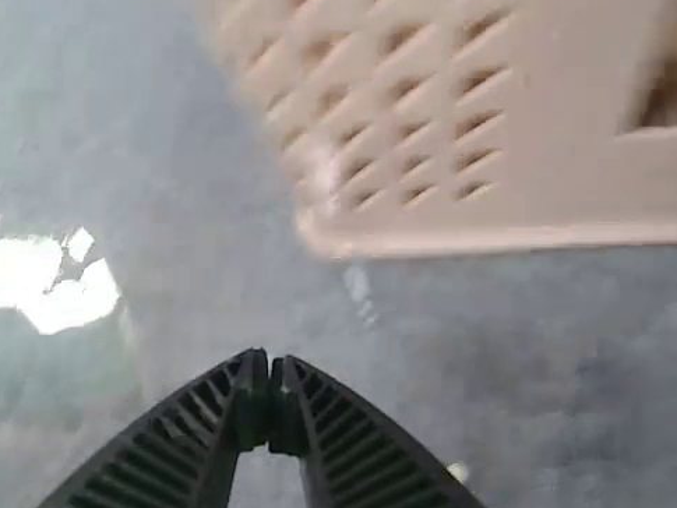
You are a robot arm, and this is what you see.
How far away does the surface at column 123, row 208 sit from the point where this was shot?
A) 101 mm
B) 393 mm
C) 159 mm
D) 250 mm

D)

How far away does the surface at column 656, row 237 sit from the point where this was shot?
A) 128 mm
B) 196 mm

B)

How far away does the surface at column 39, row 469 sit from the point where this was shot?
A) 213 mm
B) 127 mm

A)

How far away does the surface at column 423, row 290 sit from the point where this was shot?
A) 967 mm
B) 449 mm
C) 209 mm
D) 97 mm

C)

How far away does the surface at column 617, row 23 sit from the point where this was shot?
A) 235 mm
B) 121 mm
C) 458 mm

B)

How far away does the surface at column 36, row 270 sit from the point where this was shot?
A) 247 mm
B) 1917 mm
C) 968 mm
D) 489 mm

A)

